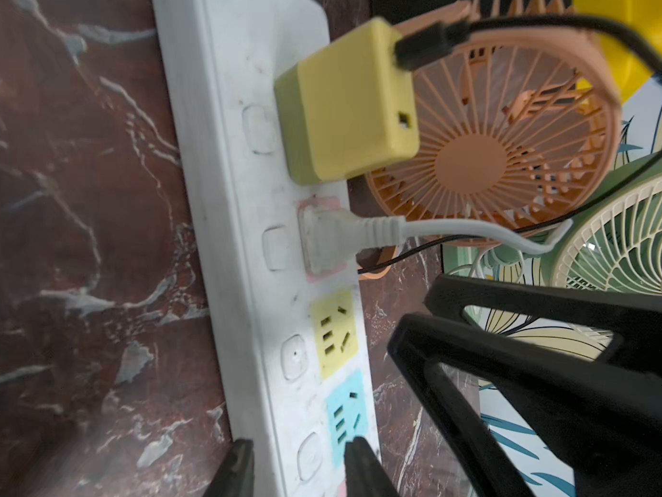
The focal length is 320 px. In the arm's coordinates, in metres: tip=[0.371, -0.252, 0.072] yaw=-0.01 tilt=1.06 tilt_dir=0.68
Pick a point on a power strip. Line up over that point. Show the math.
Power strip: pixel (237, 30)
Going straight down, the gripper lands at: (189, 416)
Error right in the image ≈ -0.009 m, ignoring height (the point only appears right of the landing spot because of the viewpoint)
Error up in the image ≈ 0.131 m
Image right, in the arm's axes = (cos(yaw), sin(yaw)) = (cos(-0.01), sin(-0.01)) = (1.000, -0.010)
Image up, in the arm's axes = (-sin(yaw), cos(yaw)) = (0.010, 1.000)
Move = error right × image right + error up × image up = -0.009 × (1.000, -0.010) + 0.131 × (0.010, 1.000) = (-0.008, 0.131) m
Target = tip + move = (0.371, -0.252) + (-0.008, 0.131) = (0.363, -0.121) m
Distance to move = √((-0.008)² + 0.131²) = 0.131 m
Lined up already (within 0.02 m)? 0.131 ≥ 0.02, so no
